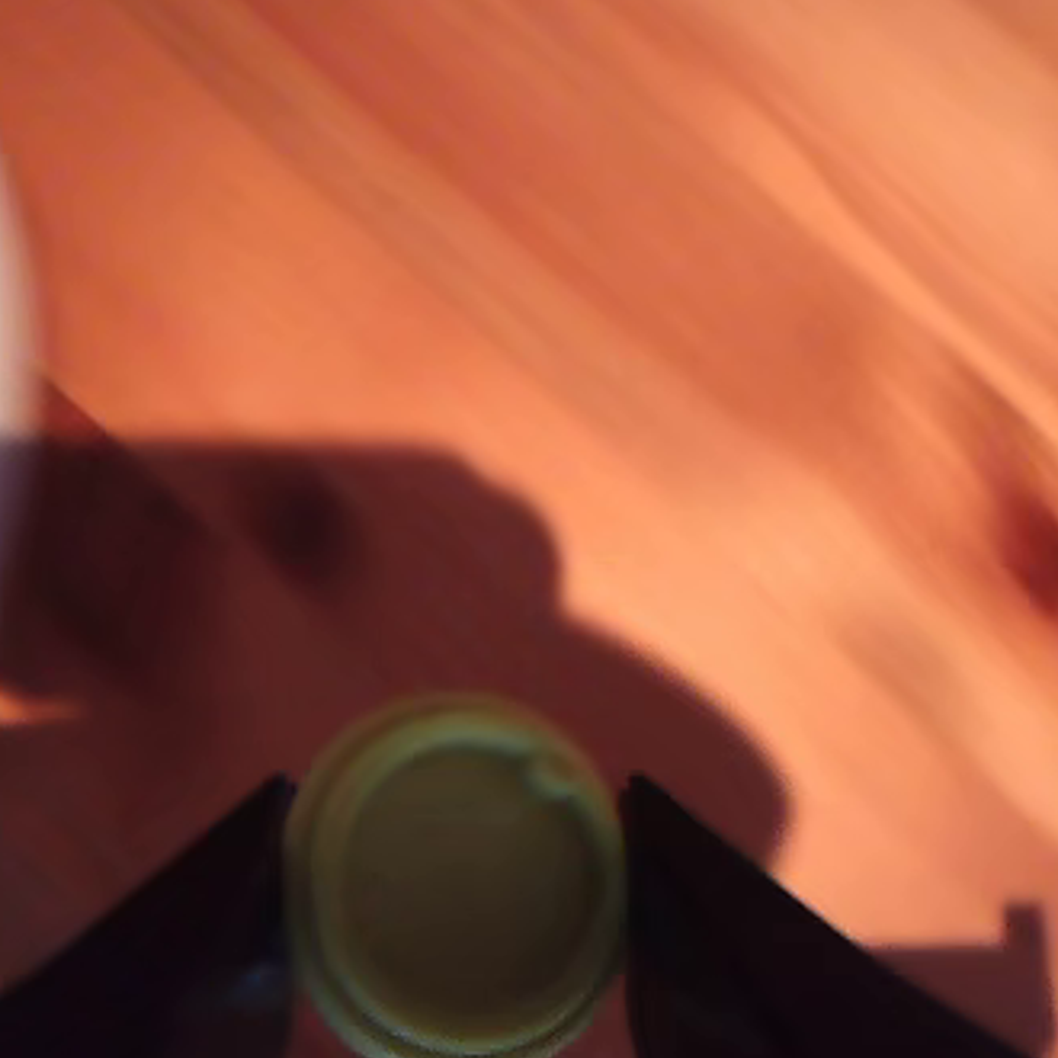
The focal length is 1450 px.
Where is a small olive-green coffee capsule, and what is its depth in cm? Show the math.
Pixel: (453, 880)
Edges: (286, 891), (623, 891)
Apparent span = 623 - 286 = 337 px
True span: about 2.7 cm
Distance = focal length * true span / apparent span = 1450 * 2.7 / 337 = 11.6 cm
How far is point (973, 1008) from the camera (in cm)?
19.5
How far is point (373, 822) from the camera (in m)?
0.116
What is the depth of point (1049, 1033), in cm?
19.5
